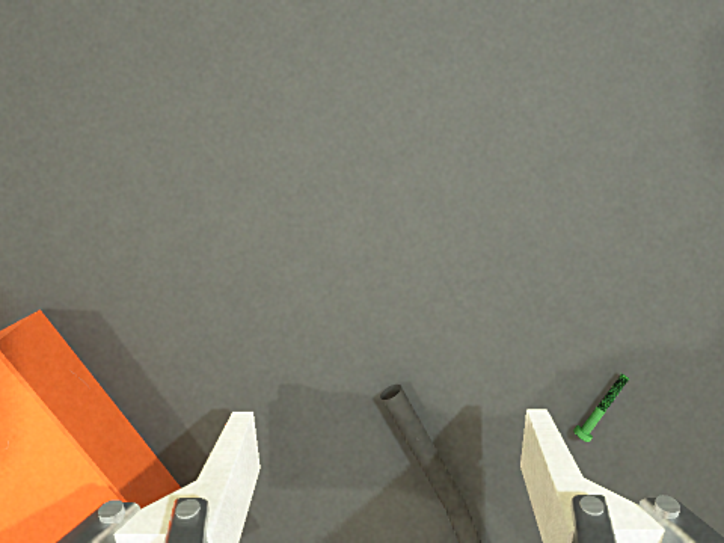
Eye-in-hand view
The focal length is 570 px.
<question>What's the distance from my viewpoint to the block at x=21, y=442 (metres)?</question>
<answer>0.137 m.</answer>
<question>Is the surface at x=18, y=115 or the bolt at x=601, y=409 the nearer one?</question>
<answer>The surface at x=18, y=115.</answer>
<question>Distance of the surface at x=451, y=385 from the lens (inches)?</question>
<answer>6.6 in.</answer>
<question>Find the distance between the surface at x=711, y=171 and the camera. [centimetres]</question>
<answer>15.4 cm.</answer>
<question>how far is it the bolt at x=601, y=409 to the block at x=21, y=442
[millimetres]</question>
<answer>154 mm.</answer>
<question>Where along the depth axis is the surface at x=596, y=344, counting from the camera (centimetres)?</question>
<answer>16.7 cm.</answer>
